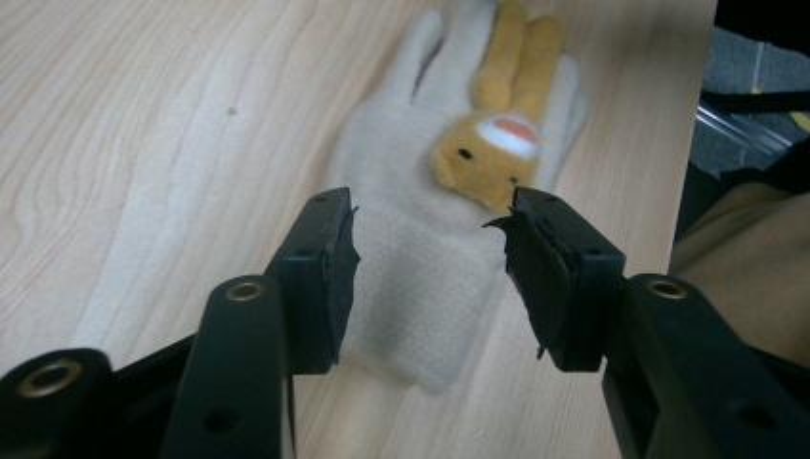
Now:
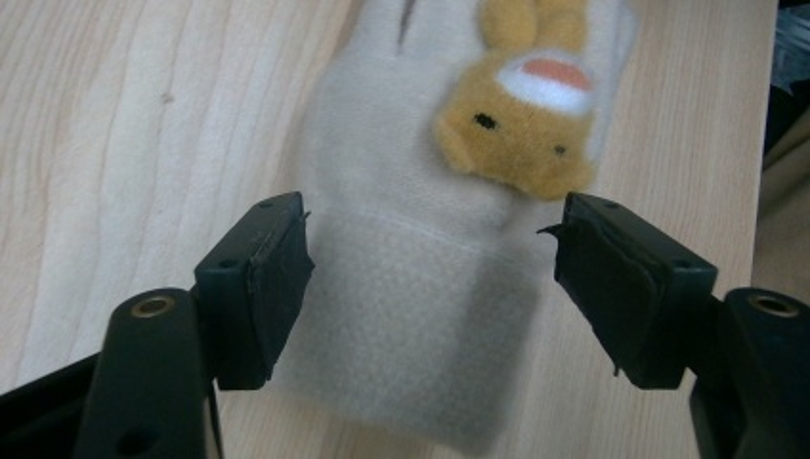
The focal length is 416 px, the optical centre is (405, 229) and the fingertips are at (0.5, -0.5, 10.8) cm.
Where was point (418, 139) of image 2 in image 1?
[419, 162]
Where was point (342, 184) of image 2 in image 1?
[361, 186]
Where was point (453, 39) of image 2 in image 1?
[451, 98]
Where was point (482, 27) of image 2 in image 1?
[472, 93]
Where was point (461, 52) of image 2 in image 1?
[455, 108]
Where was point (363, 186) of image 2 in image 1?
[376, 189]
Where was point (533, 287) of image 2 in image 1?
[488, 275]
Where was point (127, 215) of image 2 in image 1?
[189, 192]
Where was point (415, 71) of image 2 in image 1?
[422, 116]
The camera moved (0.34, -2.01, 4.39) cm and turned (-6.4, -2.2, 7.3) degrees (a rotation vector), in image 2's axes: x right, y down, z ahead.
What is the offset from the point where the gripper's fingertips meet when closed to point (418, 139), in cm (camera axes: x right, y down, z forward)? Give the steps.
In image 1: (419, 162)
Lens distortion: small
Without the rotation = (419, 162) rotated by (6.4, 2.2, -7.3) degrees = (424, 111)
Shift in y = 111 - 139 = -28 px
Pixels from centre = 111 - 229 = -118 px
Depth = (focal length × move down - pixels from centre × move ahead) / shift = (416 × (-2.01) - (-118) × 4.39) / (-28) = (-836.16 - (-518.02)) / (-28) = -318.14 / (-28) = 11.4 cm
Right of the camera = (x - centre x) × depth / focal length = (418 - 405) × 11.4 / 416 = 0.4 cm
Down from the camera = (y - centre y) × depth / focal length = (139 - 229) × 11.4 / 416 = -2.5 cm
Offset = (right, down, depth) - fingertips = (0.4, -2.5, 11.4) - (0.5, -0.5, 10.8) = (-0.1, -2.0, 0.6) cm
Between the fingers? maybe
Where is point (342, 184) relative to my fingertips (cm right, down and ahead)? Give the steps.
In image 1: (361, 186)
Lens distortion: small
Without the rotation = (361, 186) rotated by (6.4, 2.2, -7.3) degrees = (368, 144)
Shift in y = 144 - 184 = -40 px
Pixels from centre = 144 - 229 = -85 px
Depth = (focal length × move down - pixels from centre × move ahead) / shift = (416 × (-2.01) - (-85) × 4.39) / (-40) = (-836.16 - (-373.15)) / (-40) = -463.01 / (-40) = 11.6 cm
Right of the camera = (x - centre x) × depth / focal length = (342 - 405) × 11.6 / 416 = -1.8 cm
Down from the camera = (y - centre y) × depth / focal length = (184 - 229) × 11.6 / 416 = -1.3 cm
Offset = (right, down, depth) - fingertips = (-1.8, -1.3, 11.6) - (0.5, -0.5, 10.8) = (-2.3, -0.8, 0.8) cm
Between the fingers? maybe
